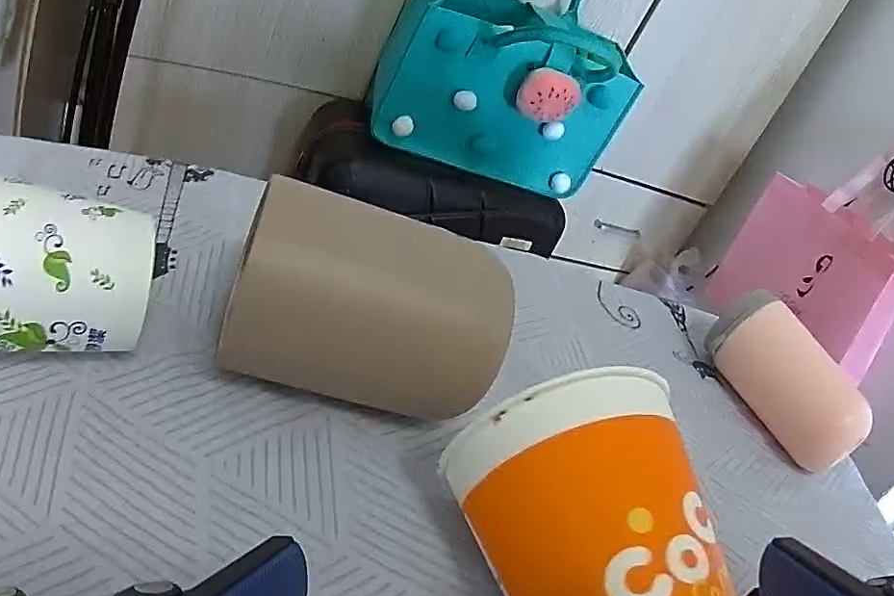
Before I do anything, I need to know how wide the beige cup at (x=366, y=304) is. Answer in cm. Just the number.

7.1

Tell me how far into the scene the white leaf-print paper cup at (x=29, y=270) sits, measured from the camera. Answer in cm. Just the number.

18.6

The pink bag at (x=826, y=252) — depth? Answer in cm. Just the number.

98.9

